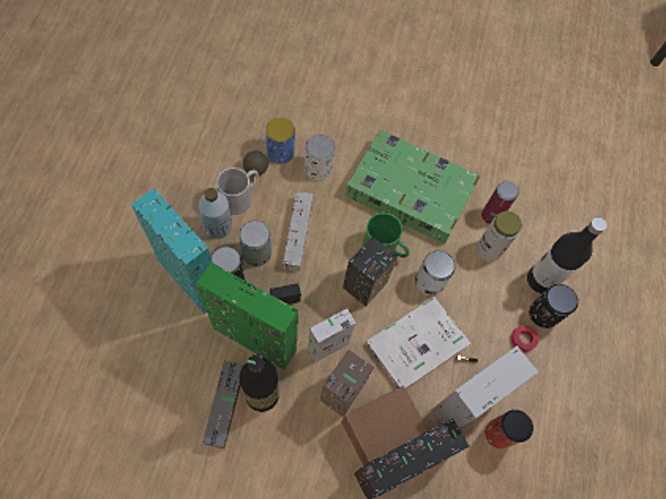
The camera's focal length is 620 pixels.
How far away from the viewer does the box at (250, 315) sit?
[A] 8.3 ft [B] 3.8 ft [C] 0.8 ft [D] 1.7 ft
Answer: B
Compare the mug at (235, 185) with the can at (508, 428): which one is closer to the camera?
[A] the mug [B] the can
Answer: B
From where this photo was taken, how far away is the point at (218, 153)?
[A] 9.4 ft [B] 5.4 ft [C] 16.6 ft [D] 29.1 ft
Answer: B
Estimate how far from the lens the point at (441, 330) is.
[A] 4.8 ft [B] 2.6 ft [C] 16.4 ft [D] 8.9 ft
Answer: A
Between the box at (250, 315) and the can at (508, 428), what's the distance?
[A] 1.9 ft [B] 1.0 ft
Answer: A
What is the depth value of the point at (243, 245)?
[A] 4.7 ft [B] 2.2 ft
Answer: A
